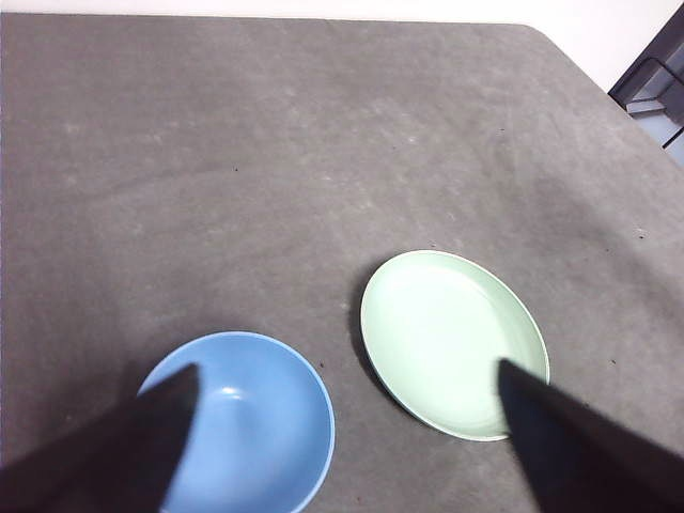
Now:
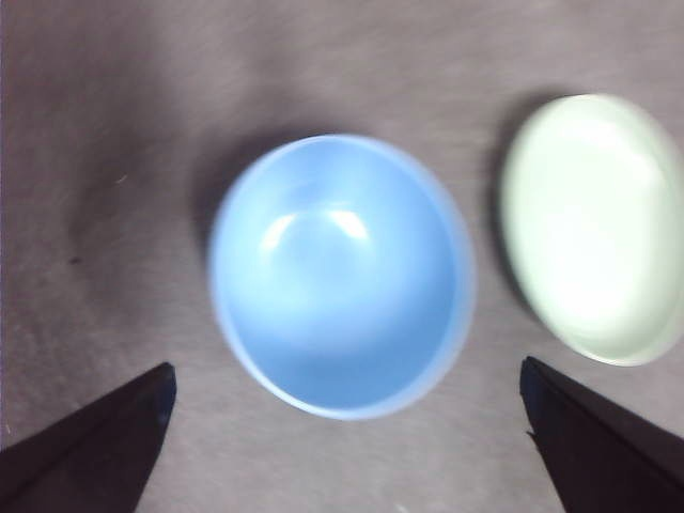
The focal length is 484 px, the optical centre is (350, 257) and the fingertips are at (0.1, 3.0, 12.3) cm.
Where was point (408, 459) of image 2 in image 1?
out of view
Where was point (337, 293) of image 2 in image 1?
[243, 451]
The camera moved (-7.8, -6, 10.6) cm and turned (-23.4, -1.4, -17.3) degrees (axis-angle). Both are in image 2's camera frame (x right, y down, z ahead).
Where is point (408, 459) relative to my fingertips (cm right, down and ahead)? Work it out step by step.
In image 1: out of view, so can't triangulate
Estimated depth: about 30.0 cm
Right of the camera = (x - centre x) * depth / focal length = (408 - 350) * 30.0 / 484 = 3.6 cm
Down from the camera = (y - centre y) * depth / focal length = (459 - 257) * 30.0 / 484 = 12.5 cm
Offset = (right, down, depth) - fingertips = (3.6, 12.5, 30.0) - (0.1, 3.0, 12.3) = (3.5, 9.5, 17.7) cm
Would closing now pinch that exact spot? no
